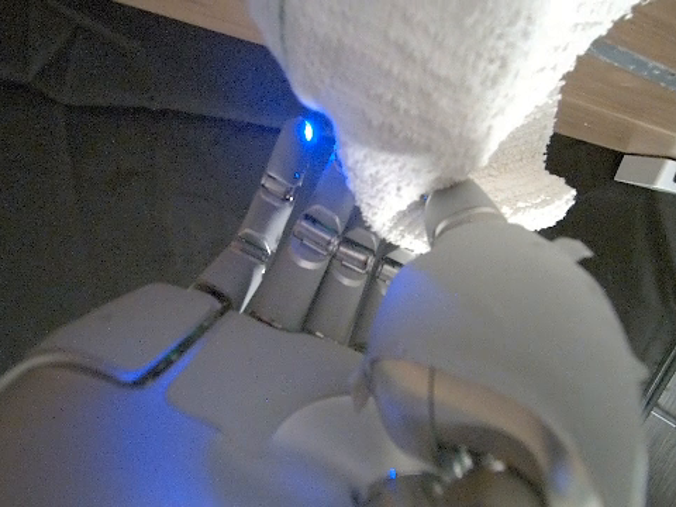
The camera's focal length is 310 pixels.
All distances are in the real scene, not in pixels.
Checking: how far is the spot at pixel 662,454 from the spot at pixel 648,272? About 131 centimetres.
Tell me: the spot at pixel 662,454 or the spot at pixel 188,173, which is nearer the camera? The spot at pixel 188,173.
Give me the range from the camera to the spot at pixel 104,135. About 36 centimetres.
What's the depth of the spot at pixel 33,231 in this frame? About 38 centimetres.
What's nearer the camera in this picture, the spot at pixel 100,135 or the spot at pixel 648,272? The spot at pixel 100,135.
